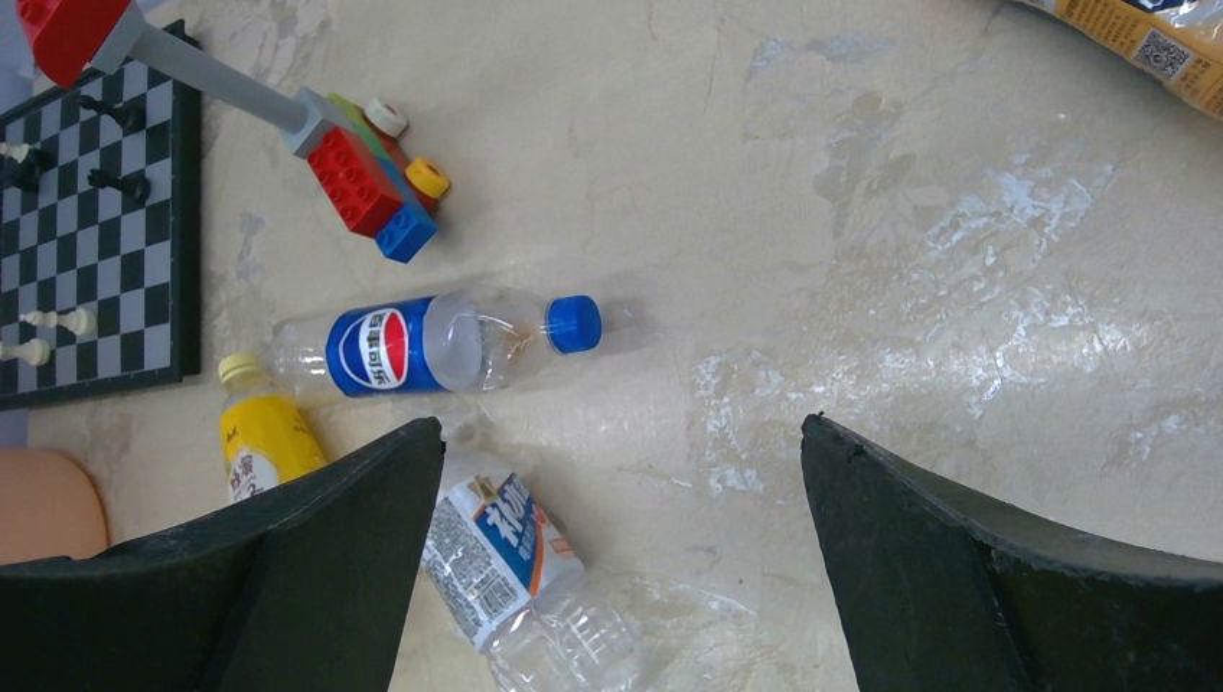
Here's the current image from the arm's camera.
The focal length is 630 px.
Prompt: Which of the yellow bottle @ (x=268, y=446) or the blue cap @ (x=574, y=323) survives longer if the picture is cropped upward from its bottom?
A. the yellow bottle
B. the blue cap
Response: B

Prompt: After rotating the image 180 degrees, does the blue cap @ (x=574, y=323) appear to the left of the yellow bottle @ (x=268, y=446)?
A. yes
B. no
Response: A

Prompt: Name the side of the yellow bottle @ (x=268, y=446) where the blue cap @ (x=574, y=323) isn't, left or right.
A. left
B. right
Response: A

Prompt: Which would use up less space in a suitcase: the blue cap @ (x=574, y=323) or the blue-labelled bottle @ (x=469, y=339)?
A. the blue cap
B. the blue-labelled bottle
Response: A

